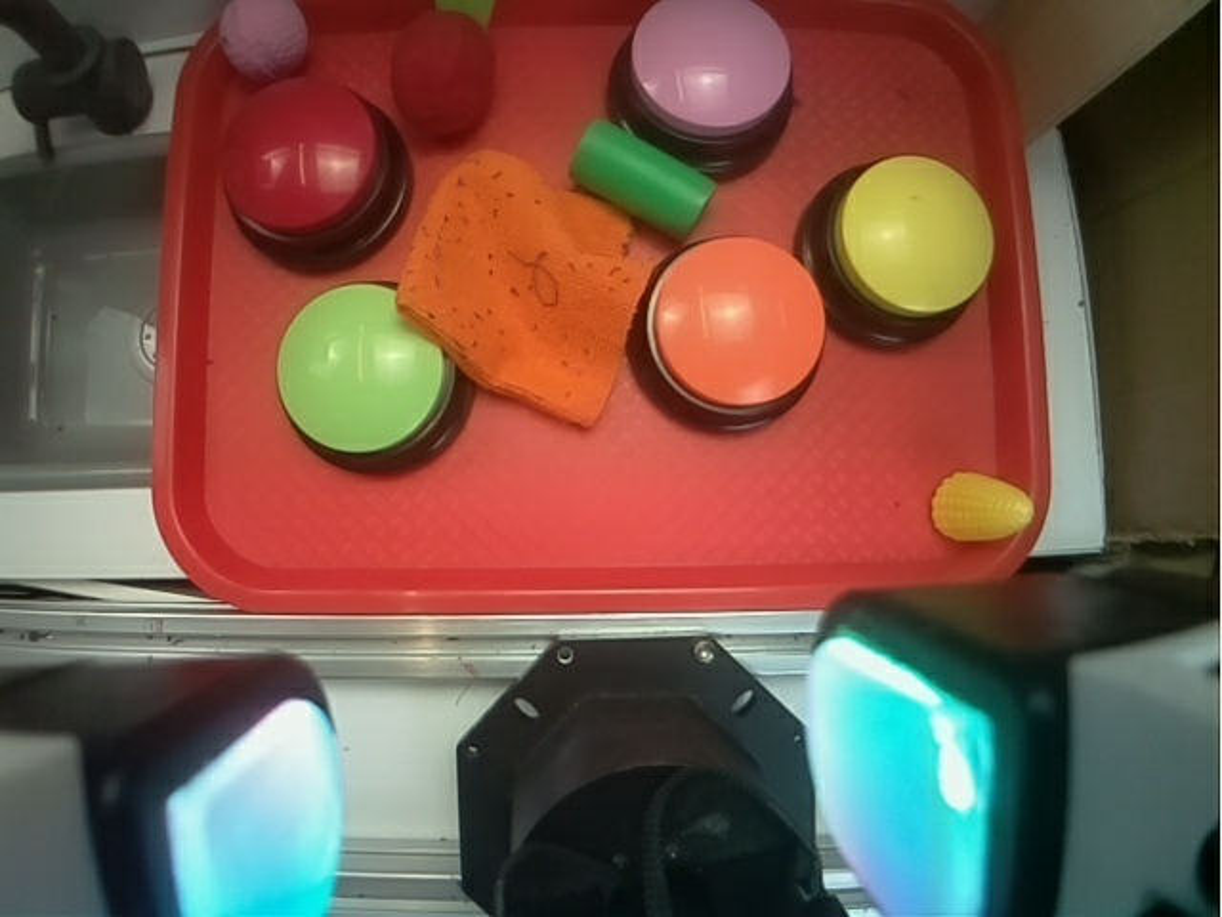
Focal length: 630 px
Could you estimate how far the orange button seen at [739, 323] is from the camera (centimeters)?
26
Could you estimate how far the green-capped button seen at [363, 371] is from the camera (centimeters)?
25
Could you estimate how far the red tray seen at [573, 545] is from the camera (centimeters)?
29
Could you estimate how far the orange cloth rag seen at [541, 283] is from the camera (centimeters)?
26
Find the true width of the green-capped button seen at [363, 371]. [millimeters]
61
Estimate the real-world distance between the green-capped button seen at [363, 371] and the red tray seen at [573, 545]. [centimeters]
12
